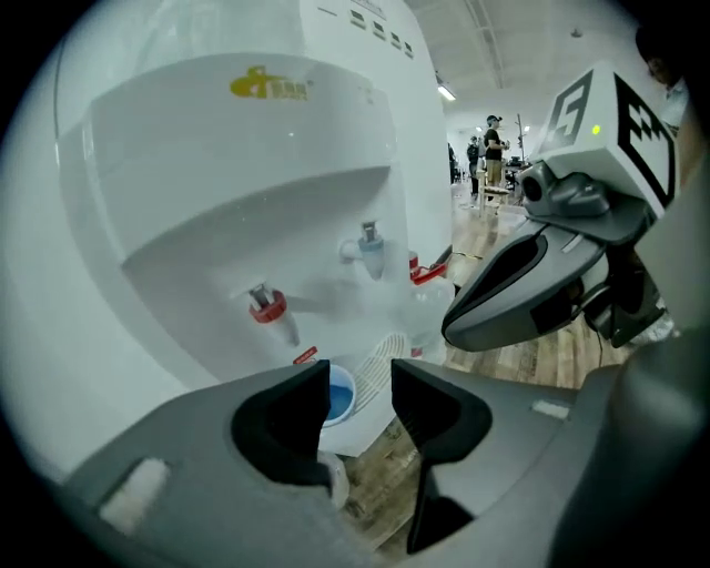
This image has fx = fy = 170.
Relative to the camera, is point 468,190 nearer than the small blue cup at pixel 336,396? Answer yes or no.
No

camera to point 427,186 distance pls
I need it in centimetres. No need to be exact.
About 82 cm

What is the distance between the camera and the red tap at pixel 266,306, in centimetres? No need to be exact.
About 10 cm

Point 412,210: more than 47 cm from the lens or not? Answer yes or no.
Yes

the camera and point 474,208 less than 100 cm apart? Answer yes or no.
No

